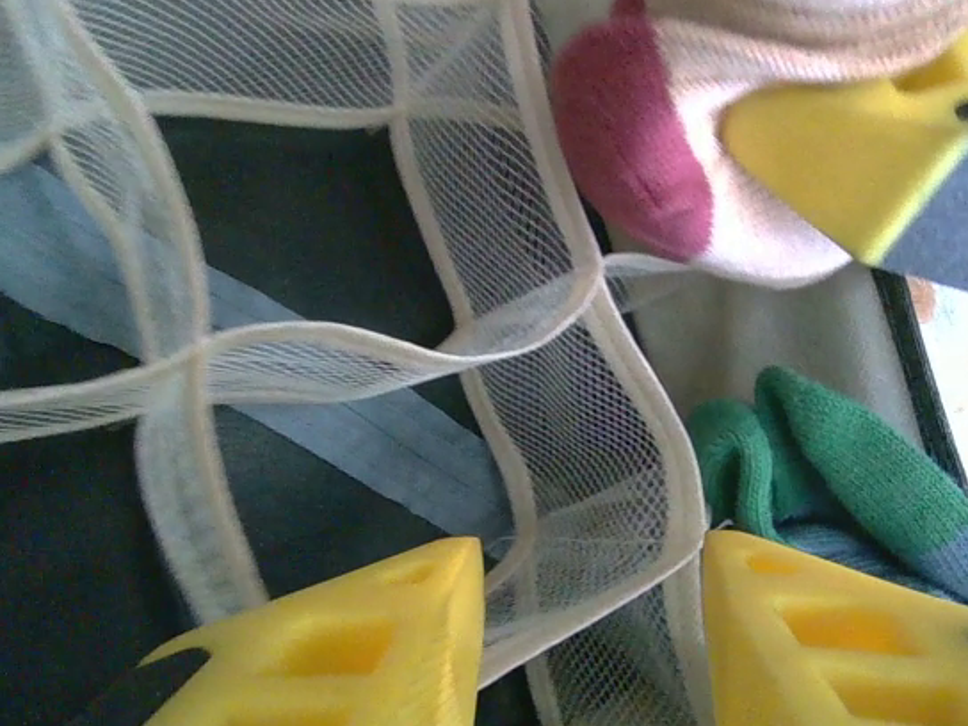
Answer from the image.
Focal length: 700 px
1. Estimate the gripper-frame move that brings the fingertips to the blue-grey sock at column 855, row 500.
Right by 59 mm, down by 31 mm and forward by 49 mm
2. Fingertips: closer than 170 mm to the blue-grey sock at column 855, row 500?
Yes
